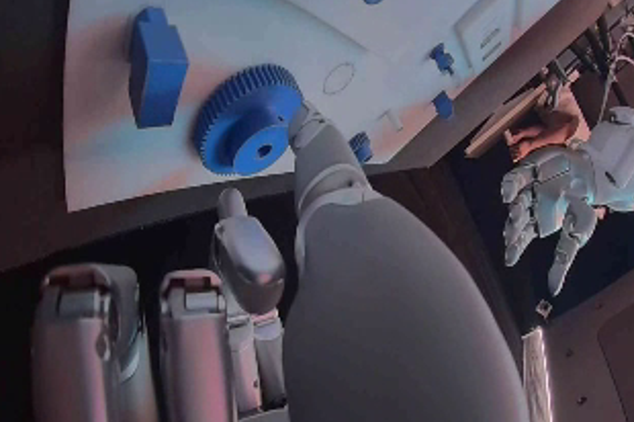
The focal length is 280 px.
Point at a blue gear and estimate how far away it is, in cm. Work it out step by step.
Position in the image: (250, 117)
Opposite edges: (208, 171), (288, 72)
Span in pixels = sqrt((288 - 208)^2 + (171 - 72)^2) = 127 px
Real span ≈ 5.8 cm
Distance from the camera = focal length * real span / span in pixels = 280 * 5.8 / 127 = 12.8 cm
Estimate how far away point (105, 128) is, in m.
0.091
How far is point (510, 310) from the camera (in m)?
2.207
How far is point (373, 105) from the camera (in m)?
0.218
